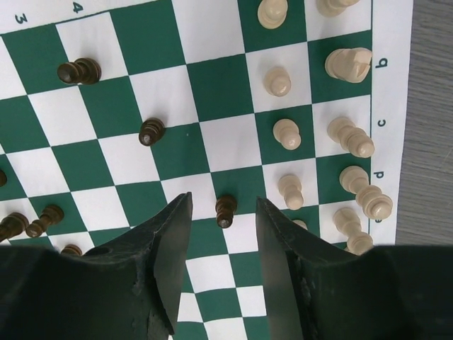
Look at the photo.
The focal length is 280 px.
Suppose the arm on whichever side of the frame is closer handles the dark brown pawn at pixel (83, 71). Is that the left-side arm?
Yes.
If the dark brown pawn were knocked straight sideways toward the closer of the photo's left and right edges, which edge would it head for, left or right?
Left.
